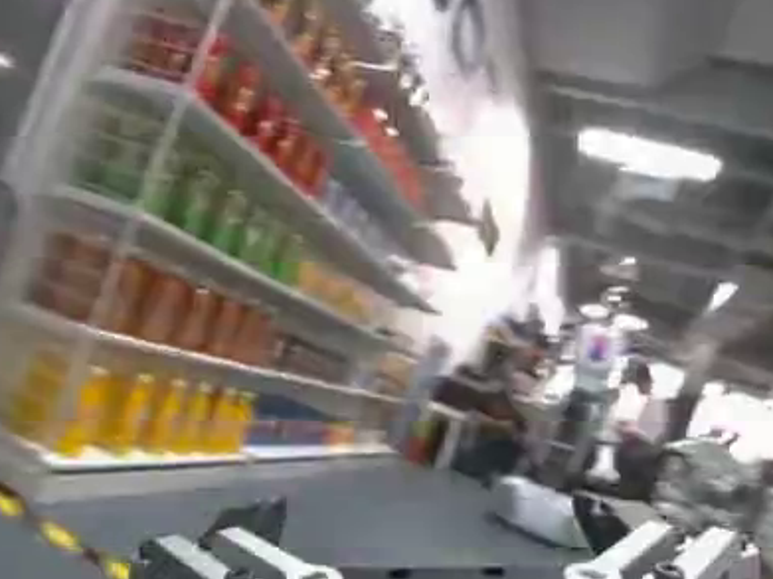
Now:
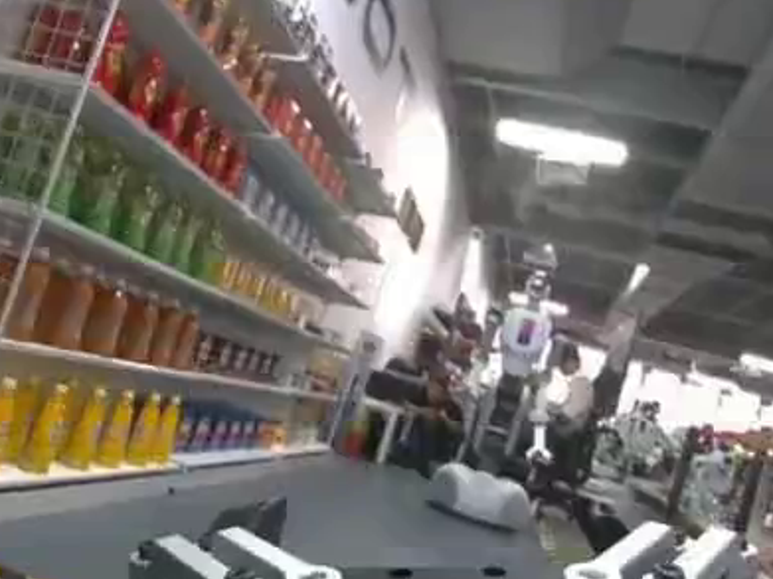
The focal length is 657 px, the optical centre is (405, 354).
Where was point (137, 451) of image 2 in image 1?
[211, 442]
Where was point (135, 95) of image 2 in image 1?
[229, 104]
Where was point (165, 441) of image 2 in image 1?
[236, 434]
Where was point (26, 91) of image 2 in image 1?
[129, 99]
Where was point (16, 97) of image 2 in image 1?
[120, 104]
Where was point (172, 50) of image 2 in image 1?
[266, 61]
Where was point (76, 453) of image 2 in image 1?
[154, 440]
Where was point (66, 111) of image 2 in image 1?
[163, 119]
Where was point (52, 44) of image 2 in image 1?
[155, 55]
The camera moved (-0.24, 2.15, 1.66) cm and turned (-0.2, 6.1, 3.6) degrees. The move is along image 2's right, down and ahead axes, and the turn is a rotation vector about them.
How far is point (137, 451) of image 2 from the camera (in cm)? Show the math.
In image 1: (211, 442)
Lens distortion: small
With the camera's turn undone = (211, 442) rotated by (0.2, -6.1, -3.6) degrees = (139, 458)
Disparity in y = 458 - 451 = 7 px, too small to triangulate
Depth by eye ~ 226.5 cm
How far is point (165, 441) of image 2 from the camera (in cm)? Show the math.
In image 1: (236, 434)
Lens distortion: small
With the camera's turn undone = (236, 434) rotated by (0.2, -6.1, -3.6) degrees = (165, 447)
Disparity in y = 447 - 441 = 6 px, too small to triangulate
Depth by eye ~ 237.9 cm
